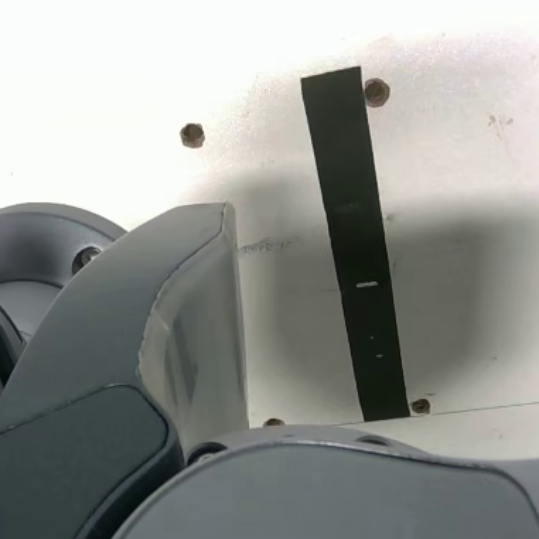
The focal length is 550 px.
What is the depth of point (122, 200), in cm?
21.0
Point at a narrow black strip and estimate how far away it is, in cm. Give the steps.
Position in the image: (352, 245)
Edges: (332, 249), (386, 241)
Size in the image = √((386 − 332)² + (249 − 241)²) = 55 px
Actual size ≈ 2.0 cm
Depth = focal length × actual size ÷ size in the image = 550 × 2.0 ÷ 55 = 20.0 cm
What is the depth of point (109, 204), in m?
0.21
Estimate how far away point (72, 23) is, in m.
0.18
